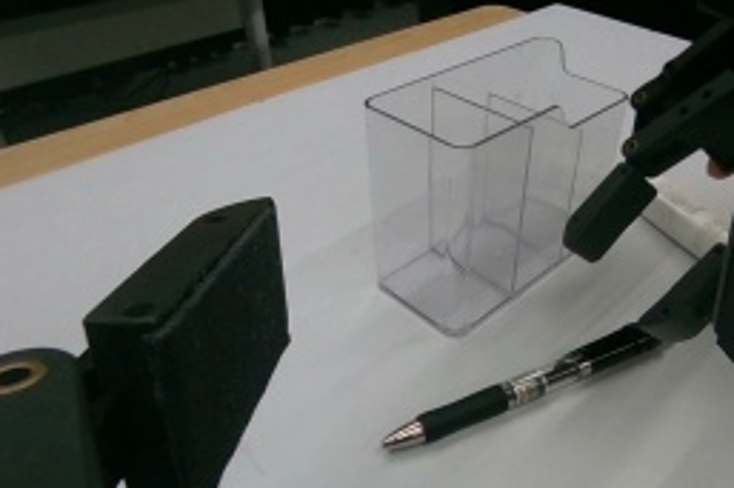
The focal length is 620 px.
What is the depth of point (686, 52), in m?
0.24
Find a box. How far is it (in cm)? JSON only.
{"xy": [475, 206], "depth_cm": 25.5}
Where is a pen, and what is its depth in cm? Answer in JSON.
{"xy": [609, 349], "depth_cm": 28.1}
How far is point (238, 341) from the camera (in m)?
0.09
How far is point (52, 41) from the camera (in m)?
1.50
